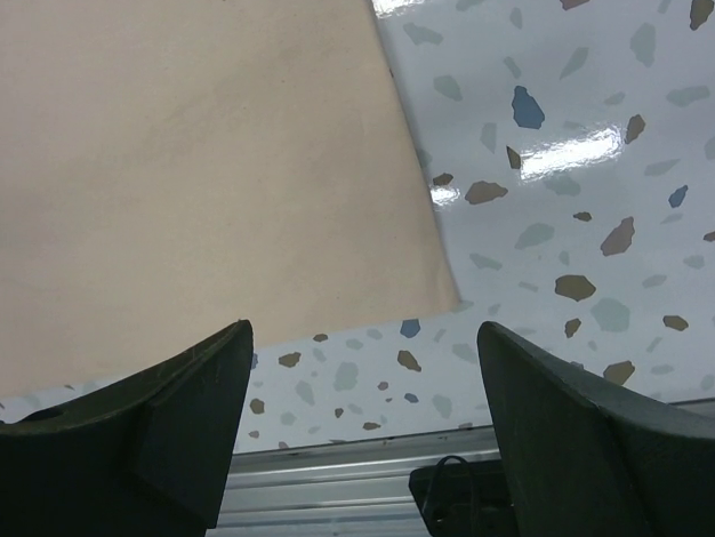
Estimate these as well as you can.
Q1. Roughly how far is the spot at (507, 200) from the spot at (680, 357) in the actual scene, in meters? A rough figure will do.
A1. Around 0.14 meters.

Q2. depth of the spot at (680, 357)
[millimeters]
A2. Approximately 247 millimeters.

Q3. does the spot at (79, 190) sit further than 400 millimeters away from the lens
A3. no

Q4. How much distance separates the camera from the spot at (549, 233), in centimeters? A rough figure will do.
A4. I'd say 23 centimeters.

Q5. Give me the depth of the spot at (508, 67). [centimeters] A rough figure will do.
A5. That's 20 centimeters.

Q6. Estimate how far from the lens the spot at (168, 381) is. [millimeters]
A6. It's roughly 92 millimeters from the lens.

